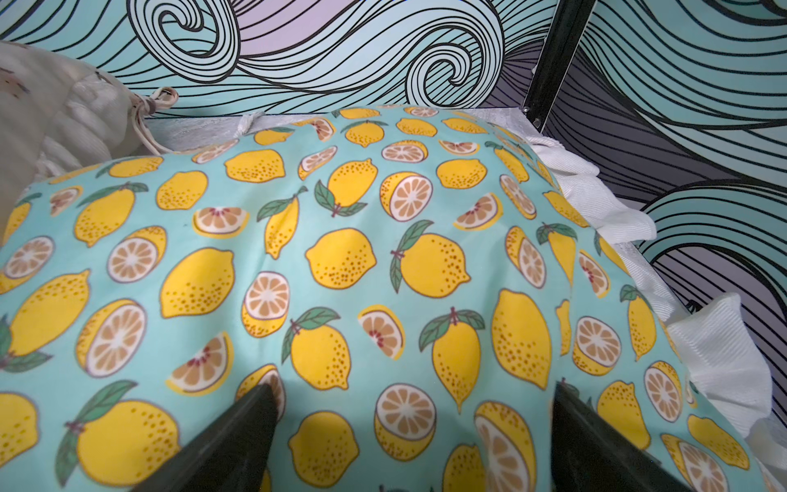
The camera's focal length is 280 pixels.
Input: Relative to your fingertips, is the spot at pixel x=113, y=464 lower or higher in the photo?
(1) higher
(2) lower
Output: 2
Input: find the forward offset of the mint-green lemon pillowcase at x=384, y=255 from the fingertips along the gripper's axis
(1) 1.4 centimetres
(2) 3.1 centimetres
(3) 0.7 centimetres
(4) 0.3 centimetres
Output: 2
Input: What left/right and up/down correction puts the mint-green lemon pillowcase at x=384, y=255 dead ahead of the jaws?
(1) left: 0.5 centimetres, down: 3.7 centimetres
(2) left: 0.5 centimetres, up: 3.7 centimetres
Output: 2
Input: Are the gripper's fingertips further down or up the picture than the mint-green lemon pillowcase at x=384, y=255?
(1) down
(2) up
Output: 1
